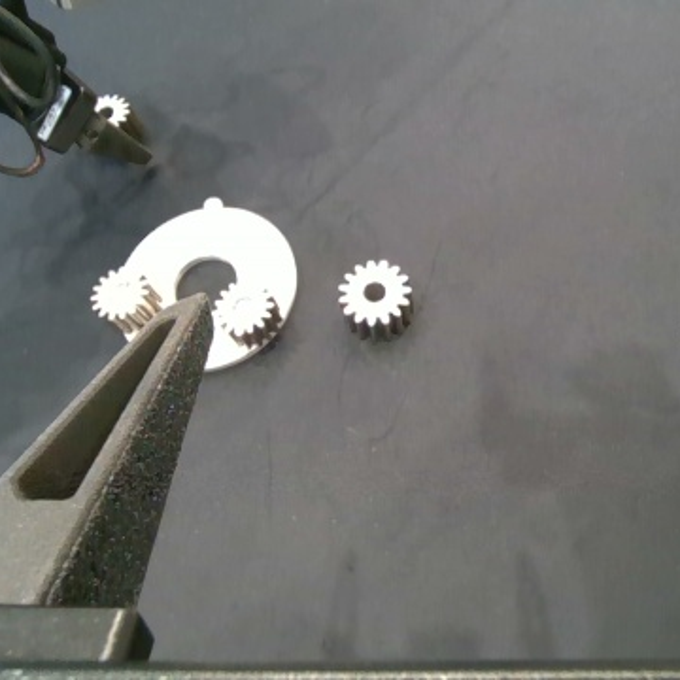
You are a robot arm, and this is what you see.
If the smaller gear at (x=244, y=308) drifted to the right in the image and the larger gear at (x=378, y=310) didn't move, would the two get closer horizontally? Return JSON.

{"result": "yes"}

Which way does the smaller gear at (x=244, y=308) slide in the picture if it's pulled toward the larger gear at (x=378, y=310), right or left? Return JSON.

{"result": "right"}

